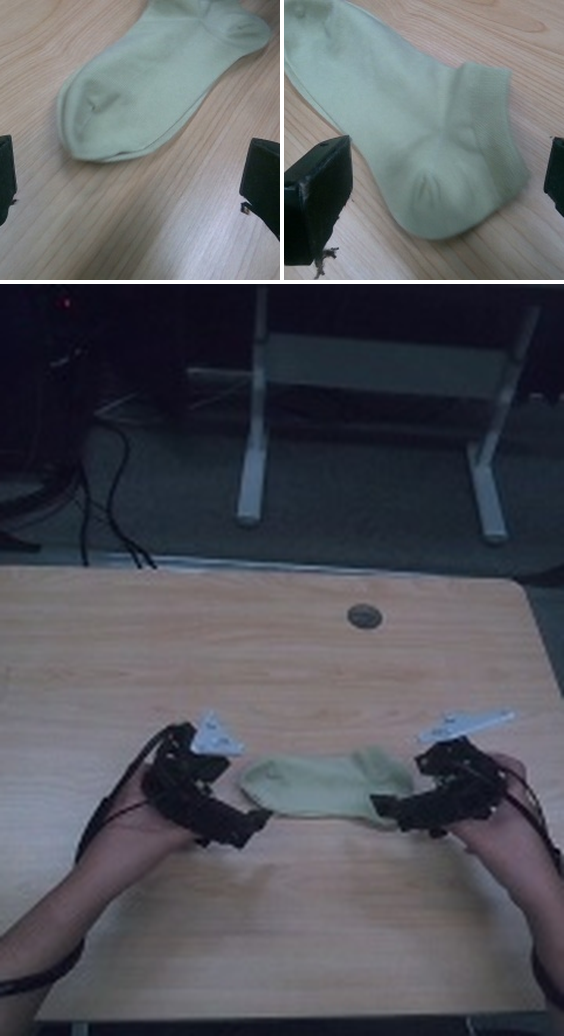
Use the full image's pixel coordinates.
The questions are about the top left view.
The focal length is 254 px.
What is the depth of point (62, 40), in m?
0.193
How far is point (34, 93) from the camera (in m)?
0.170
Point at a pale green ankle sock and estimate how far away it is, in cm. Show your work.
Location: (155, 76)
Opposite edges: (120, 38), (191, 113)
Span in pixels = sqrt((191 - 120)^2 + (113 - 38)^2) = 103 px
Actual span ≈ 7.6 cm
Distance from the camera = focal length * actual span / span in pixels = 254 * 7.6 / 103 = 18.7 cm
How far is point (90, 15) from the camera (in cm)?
20.7
